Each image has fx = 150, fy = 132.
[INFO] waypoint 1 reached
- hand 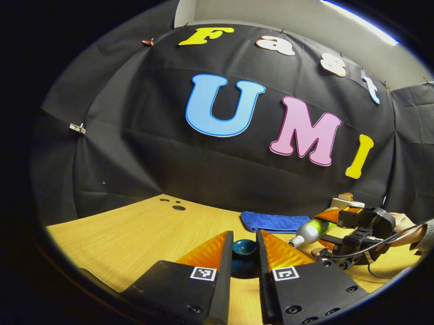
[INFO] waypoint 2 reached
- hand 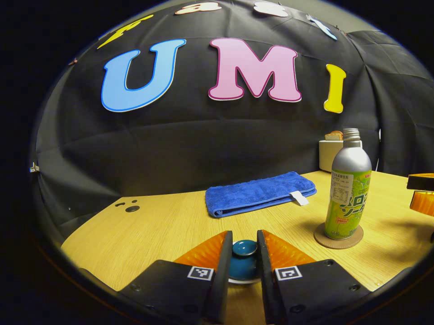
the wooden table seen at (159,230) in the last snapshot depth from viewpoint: 27.3 centimetres.
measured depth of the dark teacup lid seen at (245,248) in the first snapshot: 11.1 centimetres.
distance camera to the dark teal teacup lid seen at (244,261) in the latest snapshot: 9.5 centimetres.
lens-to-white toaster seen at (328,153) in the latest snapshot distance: 47.0 centimetres.
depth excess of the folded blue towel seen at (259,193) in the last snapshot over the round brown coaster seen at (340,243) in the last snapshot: 22.9 centimetres.
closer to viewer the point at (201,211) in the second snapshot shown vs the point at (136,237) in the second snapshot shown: The point at (136,237) in the second snapshot shown.
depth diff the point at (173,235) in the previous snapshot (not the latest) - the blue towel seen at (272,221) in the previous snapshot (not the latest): -16.2 centimetres.
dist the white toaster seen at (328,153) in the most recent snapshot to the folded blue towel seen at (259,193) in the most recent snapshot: 38.6 centimetres.
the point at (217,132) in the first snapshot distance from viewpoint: 61.0 centimetres.
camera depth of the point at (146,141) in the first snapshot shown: 62.2 centimetres.
